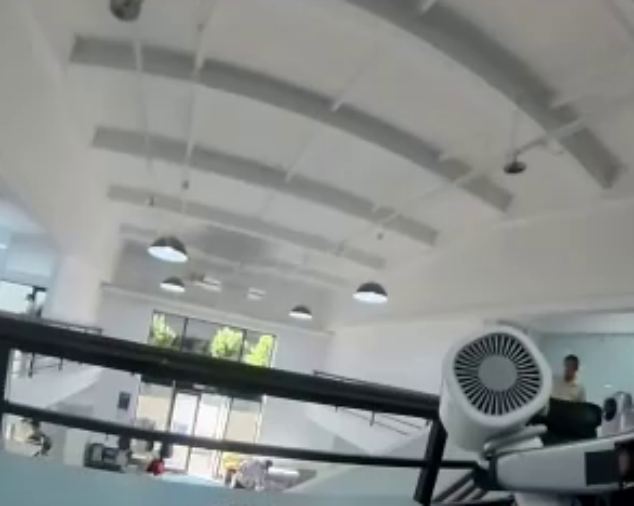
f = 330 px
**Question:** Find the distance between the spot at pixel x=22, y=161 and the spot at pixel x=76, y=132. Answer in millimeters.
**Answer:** 1301 millimeters.

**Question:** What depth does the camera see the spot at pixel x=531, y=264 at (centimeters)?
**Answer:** 449.2 centimeters.

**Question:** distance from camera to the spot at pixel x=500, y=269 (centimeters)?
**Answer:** 486.3 centimeters.

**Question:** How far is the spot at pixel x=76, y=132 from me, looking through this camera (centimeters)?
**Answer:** 363.4 centimeters.

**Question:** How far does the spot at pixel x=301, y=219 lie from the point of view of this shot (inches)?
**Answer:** 226.4 inches.

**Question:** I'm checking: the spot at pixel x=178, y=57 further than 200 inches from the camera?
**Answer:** No.

